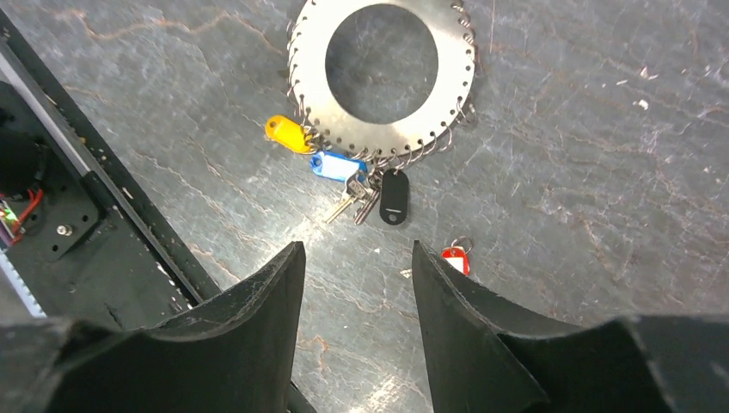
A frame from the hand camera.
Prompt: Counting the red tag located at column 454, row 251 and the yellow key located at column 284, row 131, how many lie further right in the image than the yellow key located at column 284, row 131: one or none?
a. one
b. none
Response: a

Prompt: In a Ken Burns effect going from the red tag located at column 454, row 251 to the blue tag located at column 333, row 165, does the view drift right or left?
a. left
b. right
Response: a

